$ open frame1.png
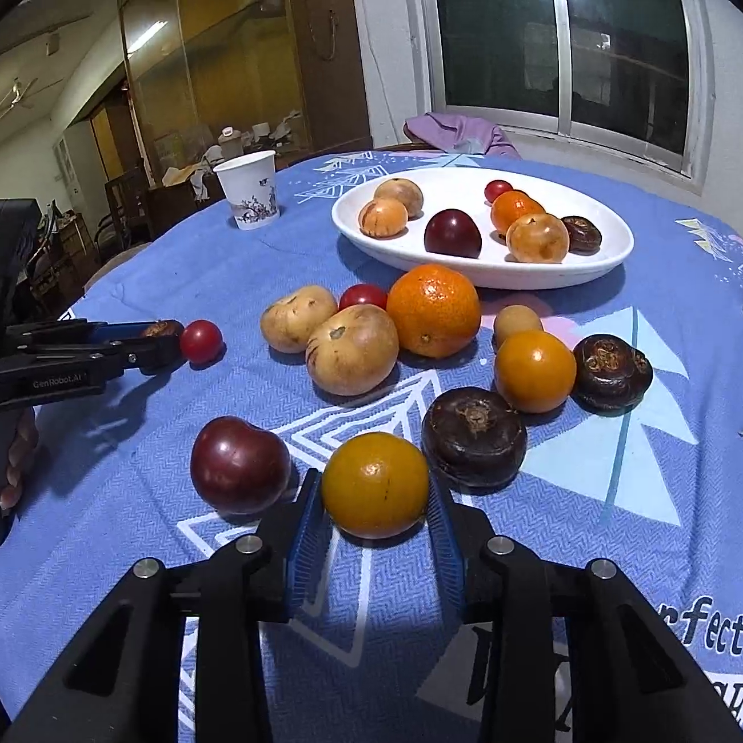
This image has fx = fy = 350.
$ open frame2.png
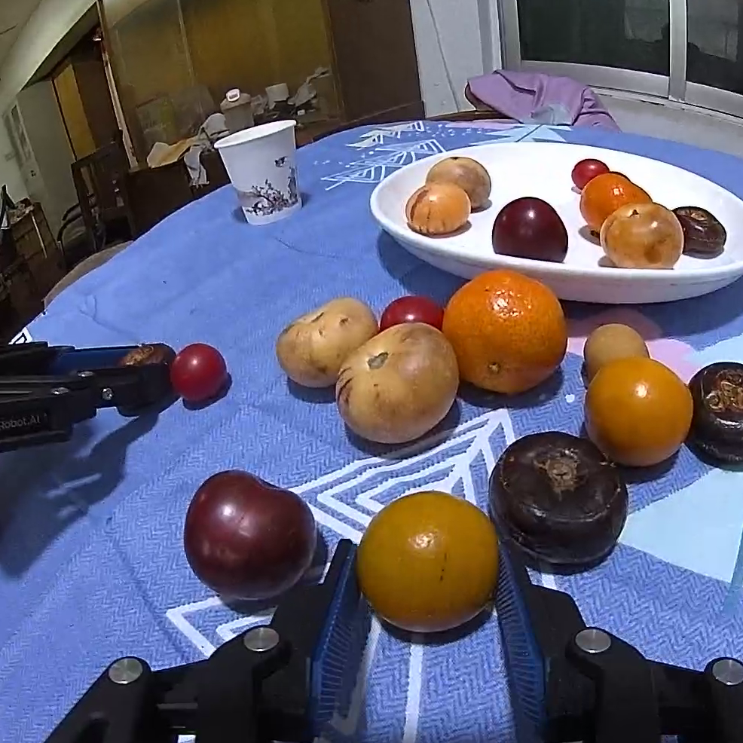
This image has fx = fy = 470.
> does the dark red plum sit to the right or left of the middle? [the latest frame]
left
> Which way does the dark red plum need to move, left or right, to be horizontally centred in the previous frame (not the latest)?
right
